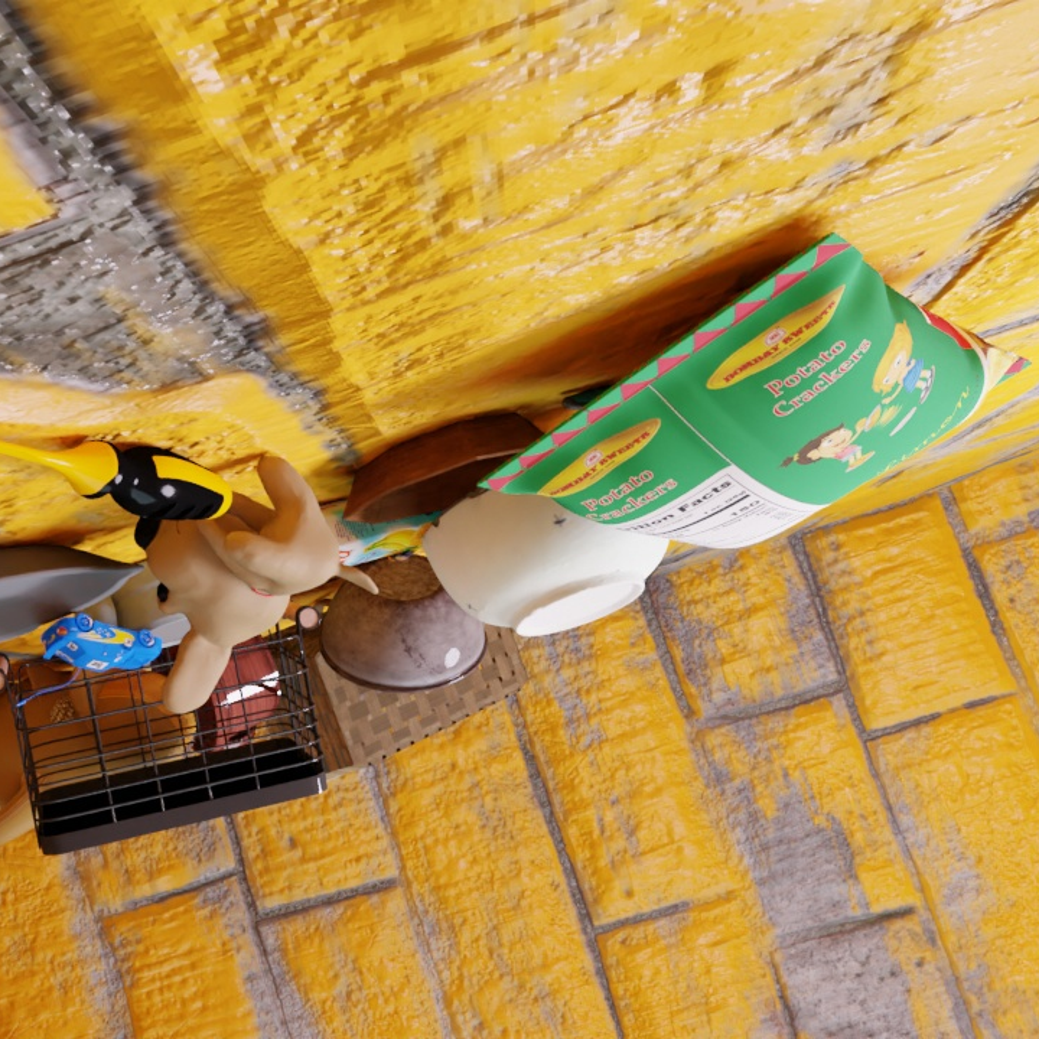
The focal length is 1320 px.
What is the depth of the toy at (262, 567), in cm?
67.7
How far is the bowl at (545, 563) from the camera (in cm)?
80.0
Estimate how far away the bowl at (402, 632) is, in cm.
112.5
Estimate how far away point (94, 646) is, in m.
0.777
